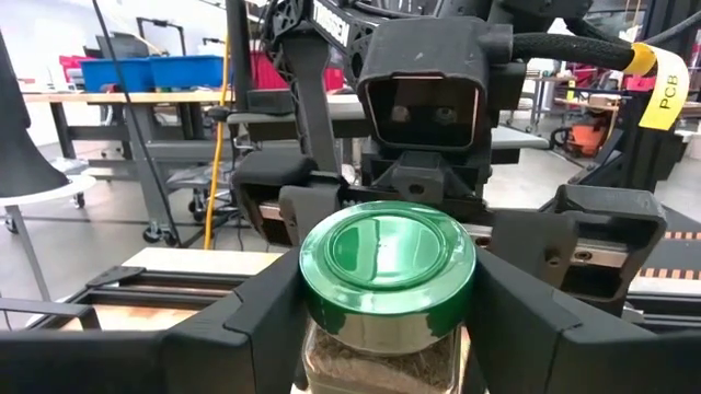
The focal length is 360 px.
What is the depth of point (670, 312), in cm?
50.9
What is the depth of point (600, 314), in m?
0.064
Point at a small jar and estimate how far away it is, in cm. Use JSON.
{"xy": [346, 371], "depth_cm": 9.1}
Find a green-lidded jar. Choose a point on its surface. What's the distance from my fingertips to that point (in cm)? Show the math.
Where the fingertips would meet: at (386, 263), depth ~ 11.0 cm
Green-lidded jar: at (388, 252), depth ~ 9.0 cm
Forward = object depth - fingertip depth = 9.0 - 11.0 = -2.0 cm
Right of the fingertips ~ -0.1 cm
Down from the fingertips ~ -0.6 cm
Straight-line distance = sqrt(forward**2 + right**2 + down**2) = sqrt((-2.0)**2 + (-0.1)**2 + (-0.6)**2) = 2.1 cm
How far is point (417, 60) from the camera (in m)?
0.133
